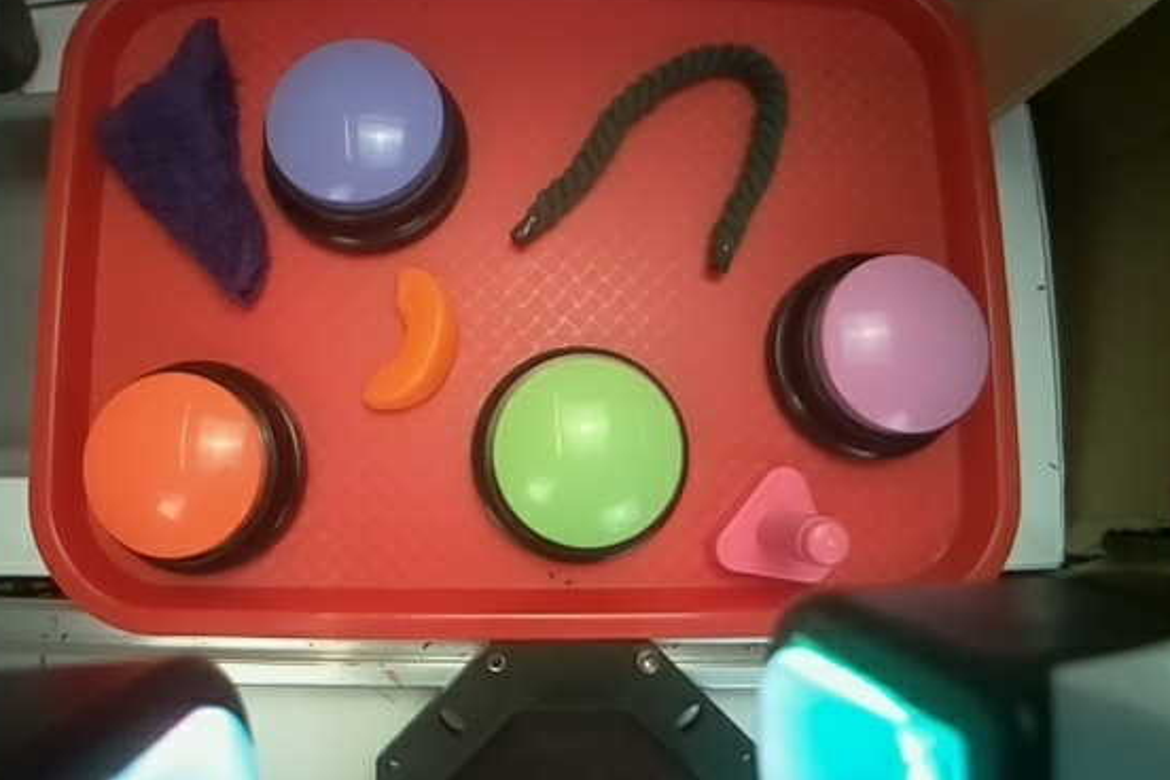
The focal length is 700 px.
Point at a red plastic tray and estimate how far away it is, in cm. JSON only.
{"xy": [535, 30], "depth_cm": 30.4}
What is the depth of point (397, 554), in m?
0.285
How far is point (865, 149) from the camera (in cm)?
30.3
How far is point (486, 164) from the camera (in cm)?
29.8
